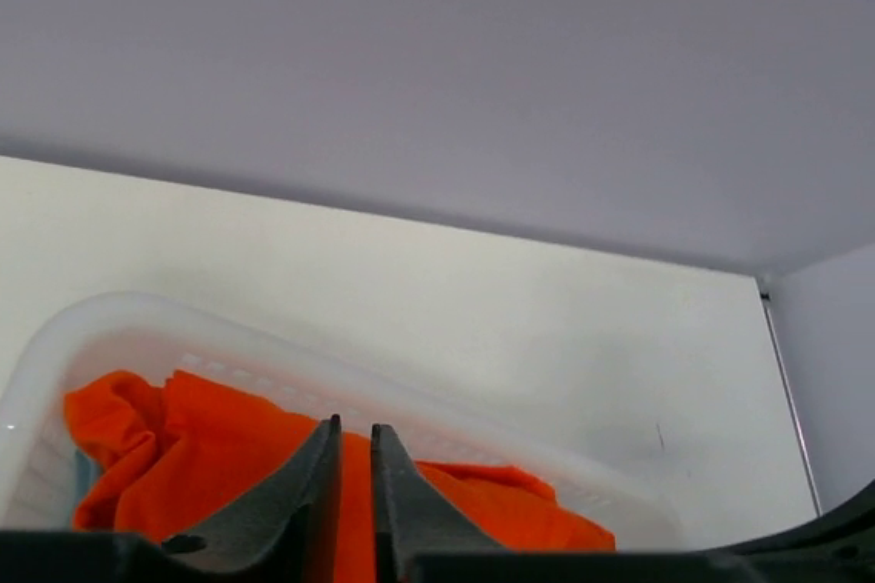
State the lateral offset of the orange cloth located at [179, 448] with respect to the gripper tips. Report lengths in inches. 2.7 in left.
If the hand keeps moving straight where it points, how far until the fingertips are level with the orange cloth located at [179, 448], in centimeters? 3.5 cm.
